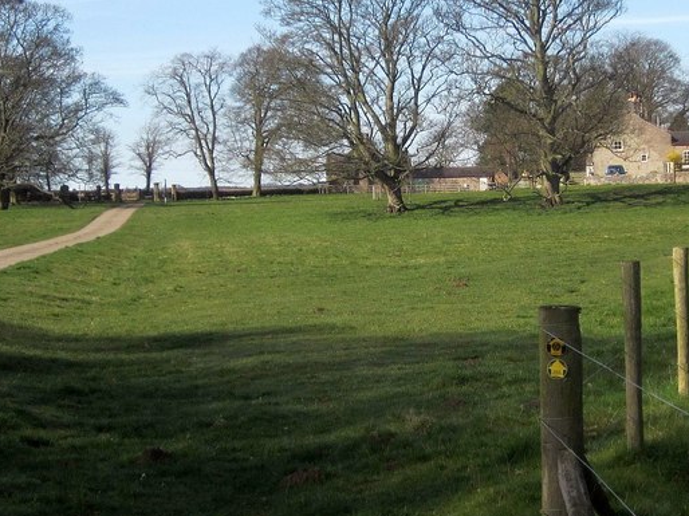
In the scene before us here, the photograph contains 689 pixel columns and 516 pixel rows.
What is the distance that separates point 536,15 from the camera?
56577 mm

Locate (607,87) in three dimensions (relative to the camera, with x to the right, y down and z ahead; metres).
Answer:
(12.58, -8.13, 57.54)

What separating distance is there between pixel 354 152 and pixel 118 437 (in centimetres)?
4880

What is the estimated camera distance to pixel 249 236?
52.5 m

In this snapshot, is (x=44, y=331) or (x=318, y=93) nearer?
(x=44, y=331)

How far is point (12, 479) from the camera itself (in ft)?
33.7

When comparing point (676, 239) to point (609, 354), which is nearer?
point (609, 354)

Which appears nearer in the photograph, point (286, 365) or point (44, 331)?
point (286, 365)

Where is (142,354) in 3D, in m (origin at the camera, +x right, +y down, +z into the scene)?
(-2.93, 1.40, 18.27)

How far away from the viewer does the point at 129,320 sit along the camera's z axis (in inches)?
916

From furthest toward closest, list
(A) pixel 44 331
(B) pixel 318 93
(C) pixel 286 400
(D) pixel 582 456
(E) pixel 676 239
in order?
1. (B) pixel 318 93
2. (E) pixel 676 239
3. (A) pixel 44 331
4. (C) pixel 286 400
5. (D) pixel 582 456

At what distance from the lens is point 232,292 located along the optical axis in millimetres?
28331

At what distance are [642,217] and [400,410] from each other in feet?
138

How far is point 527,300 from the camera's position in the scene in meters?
22.0

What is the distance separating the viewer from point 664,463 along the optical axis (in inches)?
327

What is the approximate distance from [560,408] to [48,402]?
872cm

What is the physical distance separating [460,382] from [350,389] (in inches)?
52.3

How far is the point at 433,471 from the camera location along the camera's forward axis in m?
9.75

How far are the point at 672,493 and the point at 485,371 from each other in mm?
6053

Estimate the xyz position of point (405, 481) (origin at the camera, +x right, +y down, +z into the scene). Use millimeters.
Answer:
(486, 1762, 9720)

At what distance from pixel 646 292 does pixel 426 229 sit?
32.0 metres

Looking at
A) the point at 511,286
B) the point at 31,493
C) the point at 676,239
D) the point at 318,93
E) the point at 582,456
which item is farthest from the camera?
the point at 318,93

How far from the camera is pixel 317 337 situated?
61.5 feet
